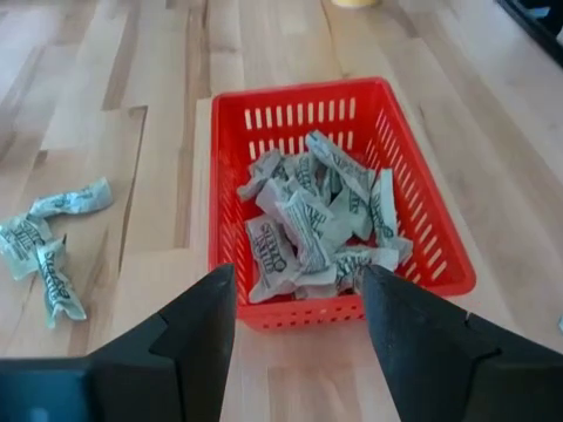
**Of the spot at pixel (194, 210) and the spot at pixel (109, 26), which sits deeper in the scene? Answer in a sentence.**
Checking the spot at pixel (194, 210) against the spot at pixel (109, 26), the farther from the camera turns out to be the spot at pixel (109, 26).

**Find the distance between the spot at pixel (178, 116) and the camera. Report lengths in mm. Answer in a sentence.**
The spot at pixel (178, 116) is at a depth of 327mm.

**Guess how far the spot at pixel (45, 201) is from the lens. Report lengths in mm. Answer in a sentence.**
The depth of the spot at pixel (45, 201) is 257mm.

**How far from the spot at pixel (442, 321) is the spot at pixel (178, 116) (mm)? Answer in a sentence.**
Going straight from the spot at pixel (178, 116) to the spot at pixel (442, 321) covers 300mm.

**Straight-line distance, the spot at pixel (205, 310) to the spot at pixel (239, 379) (mm)? Reply in plain English.**
Straight-line distance, the spot at pixel (205, 310) to the spot at pixel (239, 379): 137mm.

**Where along the depth axis is the spot at pixel (205, 310), counting from the camera (mm)? Answer in a sentence.**
The range from the camera to the spot at pixel (205, 310) is 75mm.

